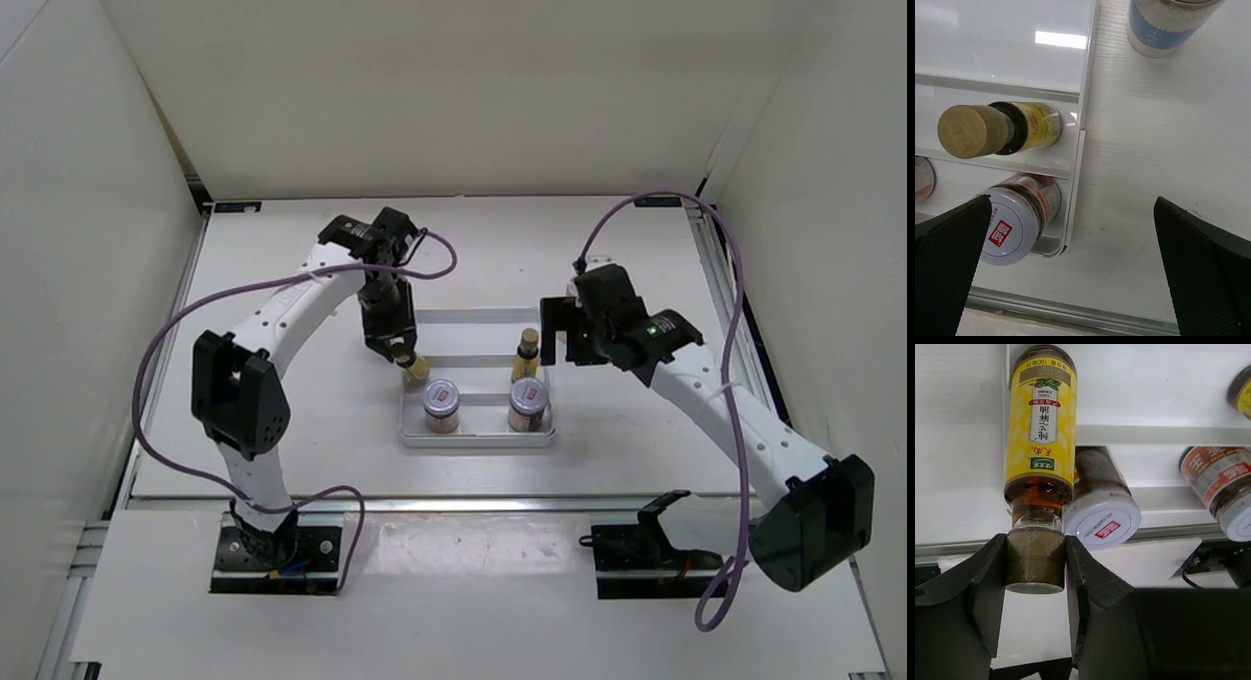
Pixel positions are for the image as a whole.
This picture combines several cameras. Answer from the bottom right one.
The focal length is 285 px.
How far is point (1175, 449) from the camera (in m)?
0.302
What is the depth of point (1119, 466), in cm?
30.7
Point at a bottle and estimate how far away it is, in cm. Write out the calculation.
Location: (1040, 428)
Edges: (1006, 467), (1073, 471)
Size in the image = √((1073 - 1006)² + (471 - 467)²) = 67 px
Actual size ≈ 3.6 cm
Distance = focal length × actual size / size in the image = 285 × 3.6 / 67 = 15.3 cm
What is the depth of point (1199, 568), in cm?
53.0
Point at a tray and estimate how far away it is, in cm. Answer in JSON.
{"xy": [1146, 431], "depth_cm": 27.3}
